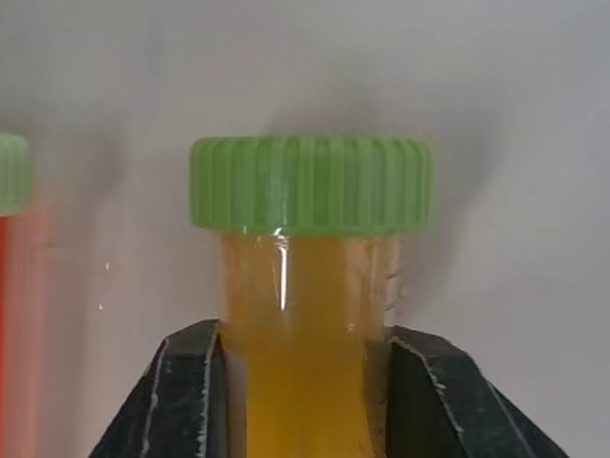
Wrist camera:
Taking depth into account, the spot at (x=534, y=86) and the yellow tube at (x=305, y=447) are 71 mm apart.
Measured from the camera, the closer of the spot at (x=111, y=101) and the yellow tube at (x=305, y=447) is the yellow tube at (x=305, y=447).
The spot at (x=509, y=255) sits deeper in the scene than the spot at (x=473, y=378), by 35 mm.
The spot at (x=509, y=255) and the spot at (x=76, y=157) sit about 80 mm from each other.
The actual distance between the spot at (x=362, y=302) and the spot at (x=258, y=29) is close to 53 mm.
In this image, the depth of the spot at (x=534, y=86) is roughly 111 mm.
